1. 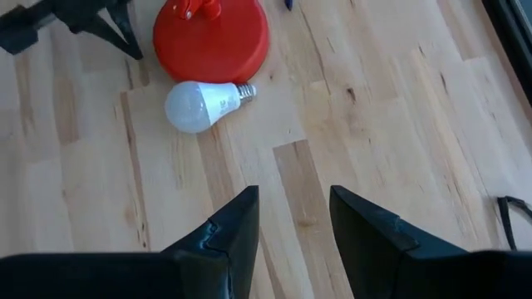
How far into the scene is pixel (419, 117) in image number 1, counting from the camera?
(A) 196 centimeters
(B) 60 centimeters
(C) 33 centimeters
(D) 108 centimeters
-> C
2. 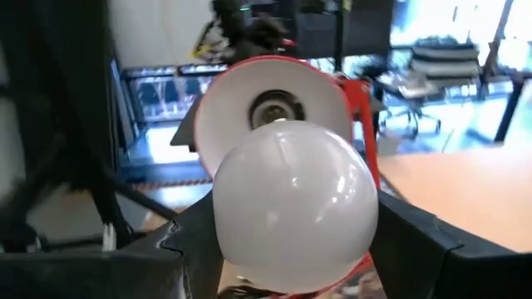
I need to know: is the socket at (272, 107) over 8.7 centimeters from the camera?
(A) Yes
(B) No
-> A
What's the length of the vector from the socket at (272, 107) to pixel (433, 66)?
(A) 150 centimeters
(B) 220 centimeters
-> B
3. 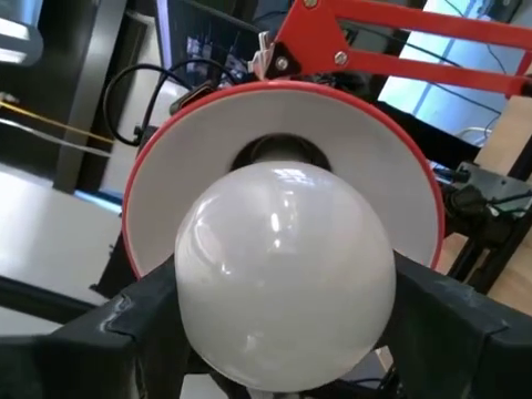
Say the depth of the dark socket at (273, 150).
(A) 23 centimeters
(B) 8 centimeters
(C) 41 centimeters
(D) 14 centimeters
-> D
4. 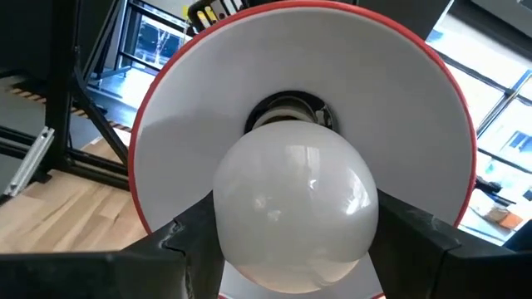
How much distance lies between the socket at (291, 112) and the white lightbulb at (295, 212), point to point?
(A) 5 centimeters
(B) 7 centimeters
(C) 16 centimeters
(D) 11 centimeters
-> B
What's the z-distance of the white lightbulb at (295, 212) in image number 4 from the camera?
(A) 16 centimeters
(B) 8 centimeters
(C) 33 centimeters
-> B
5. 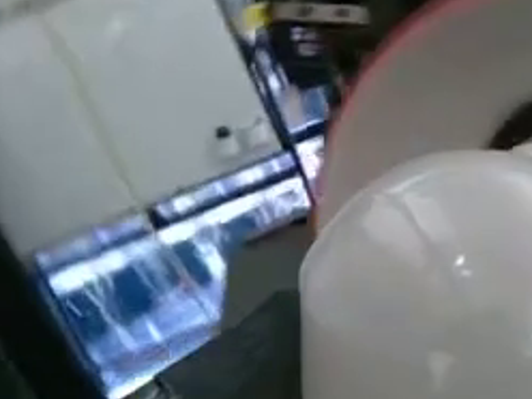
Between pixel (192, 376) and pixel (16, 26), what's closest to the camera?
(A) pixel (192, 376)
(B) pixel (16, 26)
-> A
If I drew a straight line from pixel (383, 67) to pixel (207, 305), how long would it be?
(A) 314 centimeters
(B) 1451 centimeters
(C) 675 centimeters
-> A
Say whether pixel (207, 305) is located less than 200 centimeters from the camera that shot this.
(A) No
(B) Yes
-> A
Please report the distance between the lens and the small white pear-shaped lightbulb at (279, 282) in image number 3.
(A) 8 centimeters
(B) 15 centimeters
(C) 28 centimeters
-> A
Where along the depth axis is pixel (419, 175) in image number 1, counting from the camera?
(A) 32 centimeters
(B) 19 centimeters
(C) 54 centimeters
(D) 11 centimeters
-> A
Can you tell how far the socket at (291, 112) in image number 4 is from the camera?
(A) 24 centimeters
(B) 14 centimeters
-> B
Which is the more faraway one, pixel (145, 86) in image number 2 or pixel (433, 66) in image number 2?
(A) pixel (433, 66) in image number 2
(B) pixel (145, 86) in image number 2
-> B
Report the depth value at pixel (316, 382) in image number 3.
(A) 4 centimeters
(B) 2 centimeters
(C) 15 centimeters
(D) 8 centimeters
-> D
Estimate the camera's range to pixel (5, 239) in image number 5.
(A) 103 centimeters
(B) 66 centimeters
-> B
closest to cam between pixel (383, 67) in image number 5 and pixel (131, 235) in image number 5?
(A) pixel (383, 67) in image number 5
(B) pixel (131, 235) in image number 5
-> A
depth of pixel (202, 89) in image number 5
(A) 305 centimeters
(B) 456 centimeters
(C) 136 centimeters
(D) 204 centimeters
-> A
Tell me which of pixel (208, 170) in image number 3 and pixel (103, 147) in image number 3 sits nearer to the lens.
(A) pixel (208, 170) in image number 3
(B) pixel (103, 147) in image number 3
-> A
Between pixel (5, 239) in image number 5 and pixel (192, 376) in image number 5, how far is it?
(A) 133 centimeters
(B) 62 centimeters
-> B
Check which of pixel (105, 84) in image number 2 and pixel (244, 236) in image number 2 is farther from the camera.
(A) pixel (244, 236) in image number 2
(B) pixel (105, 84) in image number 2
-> B
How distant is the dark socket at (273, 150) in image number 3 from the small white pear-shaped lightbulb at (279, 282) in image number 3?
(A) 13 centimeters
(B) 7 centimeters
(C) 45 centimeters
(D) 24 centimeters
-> B
